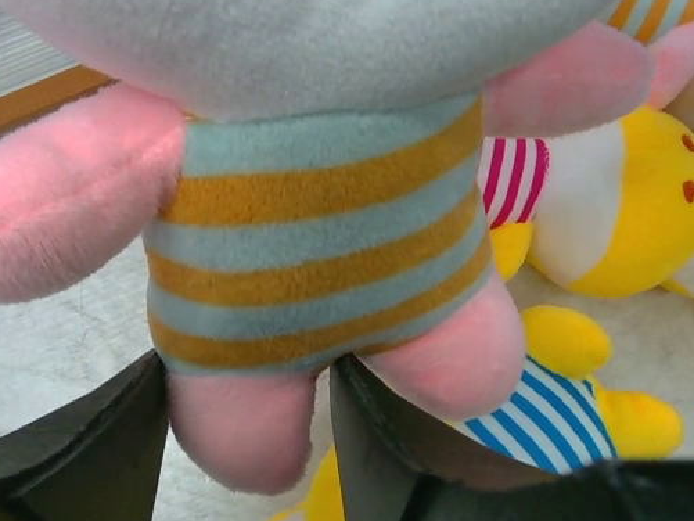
required lateral move for the pink-striped shirt at x=513, y=169: right
the pink-striped shirt at x=513, y=169 along-axis offset from fingertips: 15.6 centimeters
